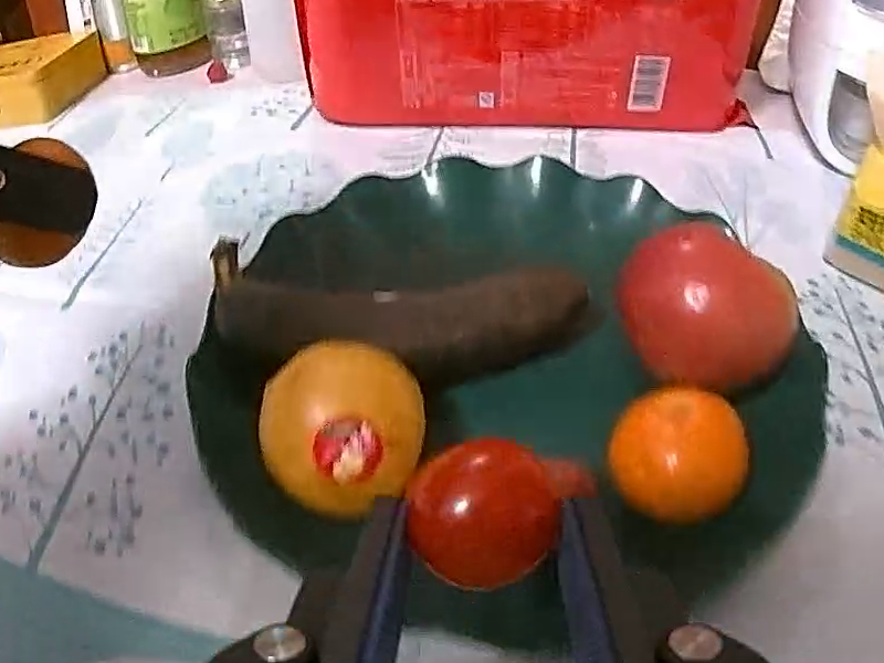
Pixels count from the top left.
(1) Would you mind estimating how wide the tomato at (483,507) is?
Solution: 2.7 centimetres wide.
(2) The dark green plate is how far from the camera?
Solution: The dark green plate sits about 32.5 centimetres away.
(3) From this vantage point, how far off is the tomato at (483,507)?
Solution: Somewhere near 11.4 centimetres.
